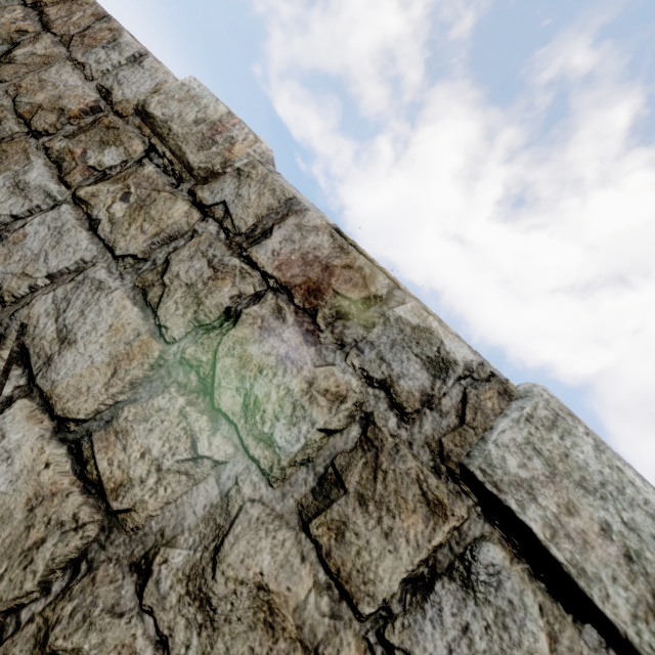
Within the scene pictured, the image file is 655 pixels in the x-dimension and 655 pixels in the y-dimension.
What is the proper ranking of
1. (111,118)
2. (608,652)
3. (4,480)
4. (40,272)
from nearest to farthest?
(608,652)
(4,480)
(40,272)
(111,118)

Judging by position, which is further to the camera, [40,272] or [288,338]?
[40,272]

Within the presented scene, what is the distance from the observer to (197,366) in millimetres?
1099

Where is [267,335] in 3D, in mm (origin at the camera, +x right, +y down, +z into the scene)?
(-207, 27, 1135)

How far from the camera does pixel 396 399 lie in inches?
40.5

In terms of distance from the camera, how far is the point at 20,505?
3.12 feet

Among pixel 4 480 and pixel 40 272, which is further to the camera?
pixel 40 272

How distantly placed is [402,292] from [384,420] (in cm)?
46

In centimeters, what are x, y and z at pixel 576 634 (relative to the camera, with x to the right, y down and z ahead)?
(60, 74, 79)

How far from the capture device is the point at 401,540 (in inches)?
34.6

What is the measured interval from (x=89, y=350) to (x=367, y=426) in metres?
0.99

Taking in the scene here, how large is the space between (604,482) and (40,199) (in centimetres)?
230

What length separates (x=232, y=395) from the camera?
1.05 m

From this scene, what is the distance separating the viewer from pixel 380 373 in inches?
41.9

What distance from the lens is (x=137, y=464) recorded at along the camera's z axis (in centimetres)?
98

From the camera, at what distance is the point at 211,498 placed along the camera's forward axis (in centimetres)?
94

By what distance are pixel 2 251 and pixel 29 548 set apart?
1.13 metres

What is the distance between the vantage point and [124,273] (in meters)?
1.26

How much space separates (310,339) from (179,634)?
85cm

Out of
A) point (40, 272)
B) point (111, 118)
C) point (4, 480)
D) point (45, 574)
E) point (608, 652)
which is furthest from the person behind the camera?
point (111, 118)

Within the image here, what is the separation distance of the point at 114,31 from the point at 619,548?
3.29 metres

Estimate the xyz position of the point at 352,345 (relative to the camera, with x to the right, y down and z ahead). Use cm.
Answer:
(8, 6, 111)

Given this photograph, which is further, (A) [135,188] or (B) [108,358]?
(A) [135,188]
